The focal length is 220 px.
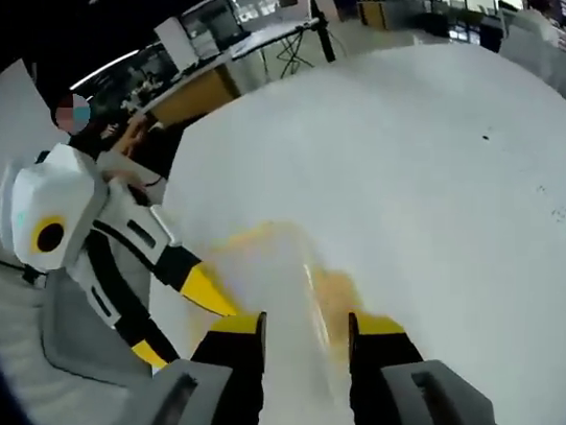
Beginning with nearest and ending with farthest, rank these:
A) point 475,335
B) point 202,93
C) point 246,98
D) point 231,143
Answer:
point 475,335
point 231,143
point 246,98
point 202,93

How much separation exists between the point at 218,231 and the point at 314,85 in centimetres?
41.2

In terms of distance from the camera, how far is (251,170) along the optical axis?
0.354 metres

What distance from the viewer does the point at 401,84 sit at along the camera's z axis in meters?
0.367

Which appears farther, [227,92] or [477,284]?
[227,92]

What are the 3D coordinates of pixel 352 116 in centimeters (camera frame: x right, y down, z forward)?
(11.8, -16.9, 34.7)

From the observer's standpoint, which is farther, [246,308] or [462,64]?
[462,64]

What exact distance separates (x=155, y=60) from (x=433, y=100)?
14.056 feet

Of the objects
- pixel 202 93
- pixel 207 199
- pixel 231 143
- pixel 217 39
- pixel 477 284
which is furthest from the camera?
pixel 217 39

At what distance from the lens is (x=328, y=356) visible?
6.60 inches

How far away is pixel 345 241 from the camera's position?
0.227 metres

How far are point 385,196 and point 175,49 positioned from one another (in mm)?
3948

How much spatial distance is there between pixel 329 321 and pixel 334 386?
66 millimetres

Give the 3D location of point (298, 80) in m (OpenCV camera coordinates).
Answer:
(0.034, -0.359, 0.527)

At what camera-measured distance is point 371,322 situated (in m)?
0.088

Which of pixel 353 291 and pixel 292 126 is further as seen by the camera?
pixel 292 126

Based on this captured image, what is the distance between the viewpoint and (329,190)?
273mm

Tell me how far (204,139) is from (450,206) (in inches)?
20.69

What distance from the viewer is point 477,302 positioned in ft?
0.439

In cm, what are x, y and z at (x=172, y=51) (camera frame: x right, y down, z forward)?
(-184.4, -257.4, 253.2)

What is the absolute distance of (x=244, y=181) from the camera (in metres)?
0.344

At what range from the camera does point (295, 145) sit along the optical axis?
1.157ft

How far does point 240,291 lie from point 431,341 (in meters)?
0.207
